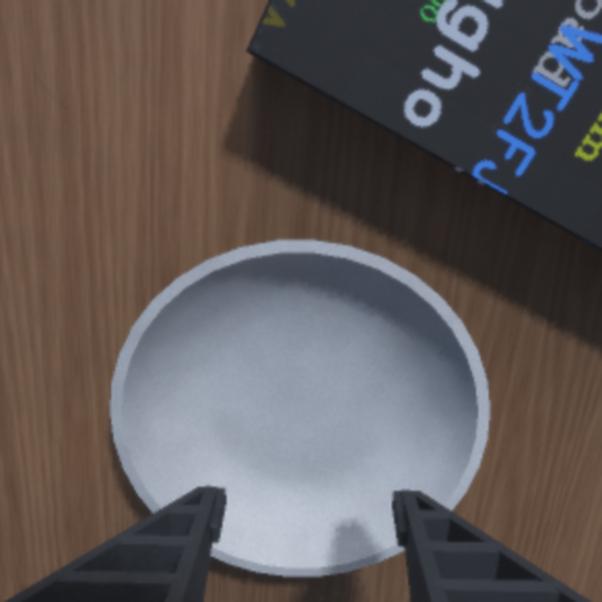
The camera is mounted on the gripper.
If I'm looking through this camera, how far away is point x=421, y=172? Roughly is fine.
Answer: I'd estimate 7 inches.
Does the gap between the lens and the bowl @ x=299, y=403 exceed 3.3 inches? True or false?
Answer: true
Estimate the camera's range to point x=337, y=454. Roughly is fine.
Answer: Maybe 8 inches.
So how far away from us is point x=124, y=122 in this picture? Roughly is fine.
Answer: Roughly 7 inches from the viewpoint.
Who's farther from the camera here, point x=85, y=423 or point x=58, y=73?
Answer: Probably point x=85, y=423.
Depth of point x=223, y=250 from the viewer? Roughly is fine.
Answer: Roughly 8 inches.
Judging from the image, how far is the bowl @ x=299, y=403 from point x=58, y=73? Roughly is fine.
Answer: I get 4 inches.
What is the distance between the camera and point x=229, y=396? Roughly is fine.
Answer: Somewhere near 8 inches.
